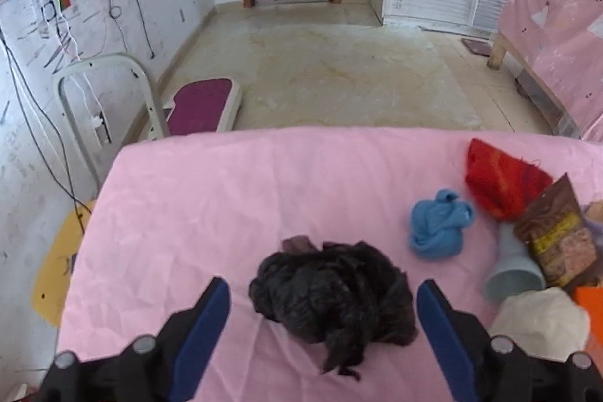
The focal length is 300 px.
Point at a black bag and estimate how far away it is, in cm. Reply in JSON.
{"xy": [335, 295], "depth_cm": 10.9}
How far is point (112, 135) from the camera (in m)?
1.085
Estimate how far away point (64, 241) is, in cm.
50.1
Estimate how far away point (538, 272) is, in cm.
11.7
